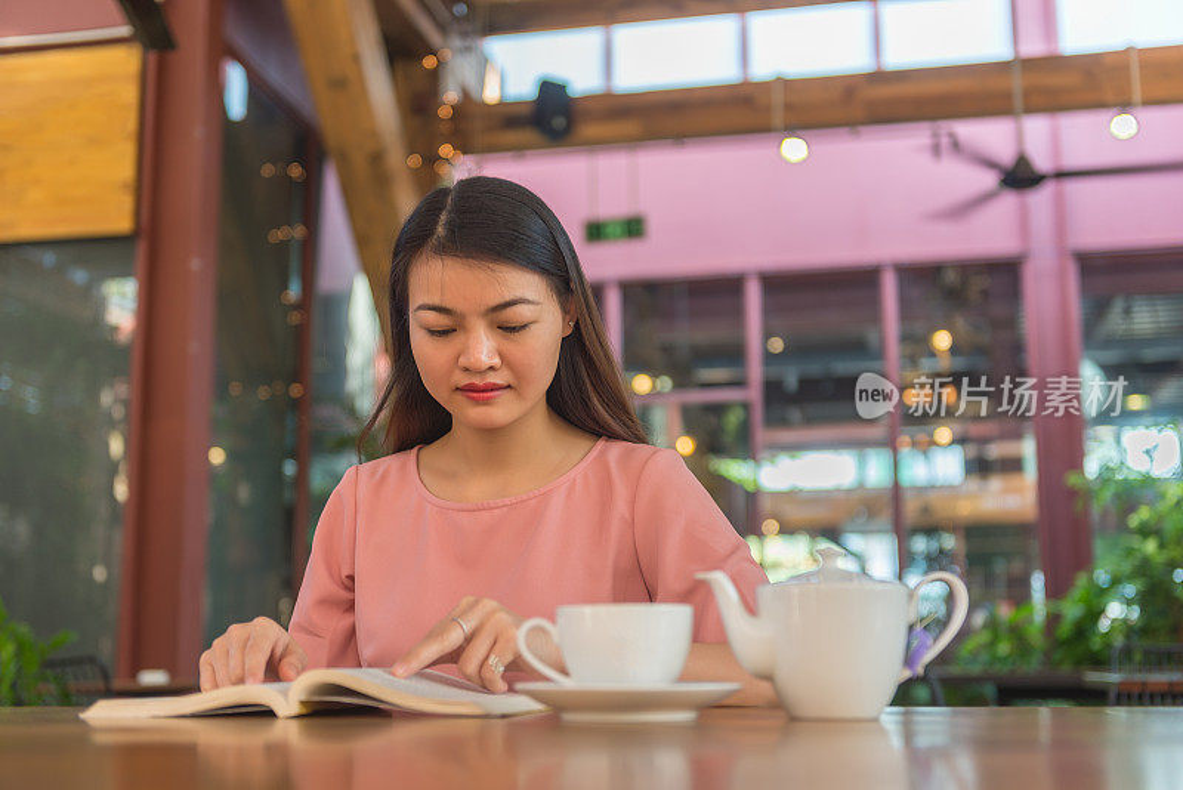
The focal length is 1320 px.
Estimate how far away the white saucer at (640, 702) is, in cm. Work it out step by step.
Endpoints: (517, 691), (737, 691)
Physical size ~ 16.6 cm
Size in the image = 737 - 517 = 220 px
Depth = focal length * physical size / size in the image = 1320 * 16.6 / 220 = 99.6 cm
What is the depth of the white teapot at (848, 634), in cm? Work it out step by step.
Endpoints: (697, 578), (961, 580)
Physical size ~ 20.2 cm
Size in the image = sqrt((961 - 697)**2 + (580 - 578)**2) = 264 px
Depth = focal length * physical size / size in the image = 1320 * 20.2 / 264 = 101.0 cm
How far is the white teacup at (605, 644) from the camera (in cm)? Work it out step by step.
Endpoints: (517, 644), (691, 644)
Physical size ~ 13.5 cm
Size in the image = 691 - 517 = 174 px
Depth = focal length * physical size / size in the image = 1320 * 13.5 / 174 = 102.4 cm
